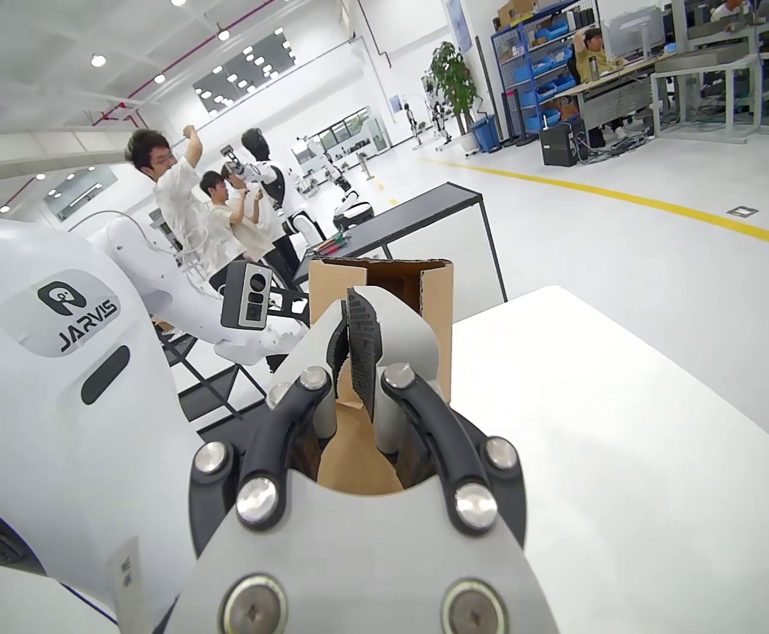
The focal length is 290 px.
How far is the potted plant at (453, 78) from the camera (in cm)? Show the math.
True size ≈ 114.3 cm
Opposite edges: (438, 47), (472, 116)
Apparent size = √((472 − 438)² + (116 − 47)²) = 77 px
Distance from the camera = focal length × true size / apparent size = 290 × 114.3 / 77 = 430.5 cm
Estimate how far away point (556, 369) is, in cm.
59.1
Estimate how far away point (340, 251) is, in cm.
113.7
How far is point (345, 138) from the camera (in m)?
5.79
